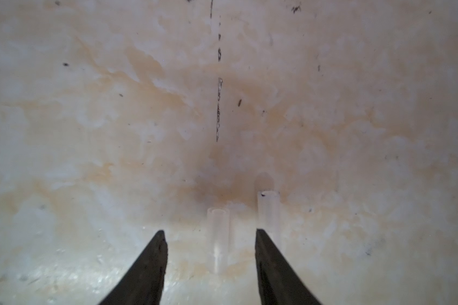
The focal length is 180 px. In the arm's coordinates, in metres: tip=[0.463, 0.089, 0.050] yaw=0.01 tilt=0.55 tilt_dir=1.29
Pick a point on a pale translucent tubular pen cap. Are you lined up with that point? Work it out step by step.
Pale translucent tubular pen cap: pixel (217, 229)
Going straight down, the gripper lands at: (203, 219)
Gap right in the picture ≈ 0.010 m
Gap up in the picture ≈ -0.007 m
Picture right, in the arm's axes = (cos(yaw), sin(yaw)) = (cos(0.01), sin(0.01)) = (1.000, 0.010)
Picture up, in the arm's axes = (-sin(yaw), cos(yaw)) = (-0.010, 1.000)
Move = gap right * picture right + gap up * picture up = 0.010 * (1.000, 0.010) + (-0.007) * (-0.010, 1.000) = (0.010, -0.007) m
Target = tip + move = (0.463, 0.089) + (0.010, -0.007) = (0.473, 0.082) m
Distance to move = sqrt(0.010^2 + (-0.007)^2) = 0.012 m
Lined up (within 0.02 m)? 0.012 < 0.02, so yes
